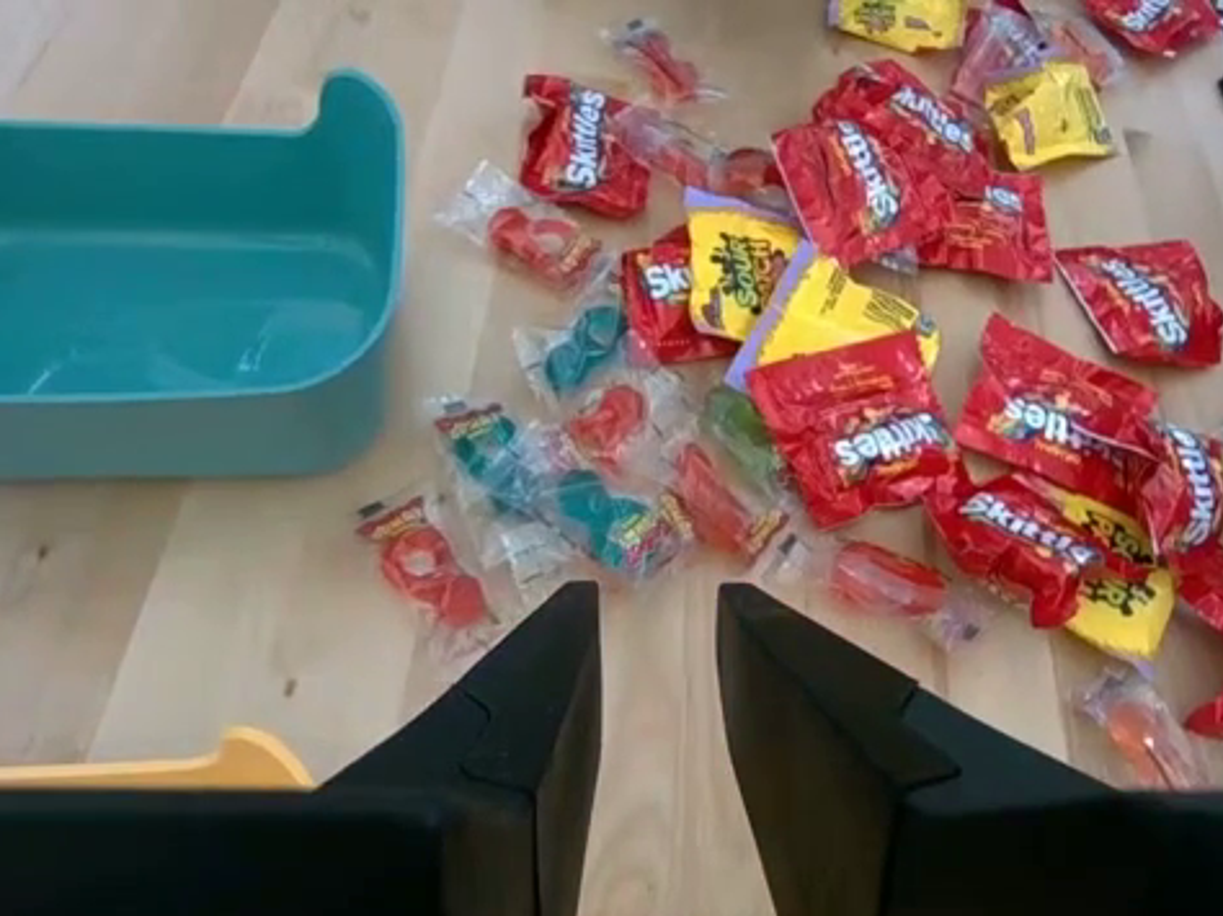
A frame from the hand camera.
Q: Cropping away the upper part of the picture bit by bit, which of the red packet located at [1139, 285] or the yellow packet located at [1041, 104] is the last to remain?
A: The red packet.
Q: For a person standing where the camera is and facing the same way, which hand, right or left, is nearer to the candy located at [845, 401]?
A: Right.
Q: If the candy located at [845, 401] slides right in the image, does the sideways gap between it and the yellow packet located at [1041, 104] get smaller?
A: Yes.
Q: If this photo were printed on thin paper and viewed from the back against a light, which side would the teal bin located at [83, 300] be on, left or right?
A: Right.
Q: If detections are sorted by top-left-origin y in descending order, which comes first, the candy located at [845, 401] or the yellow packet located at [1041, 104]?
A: The candy.
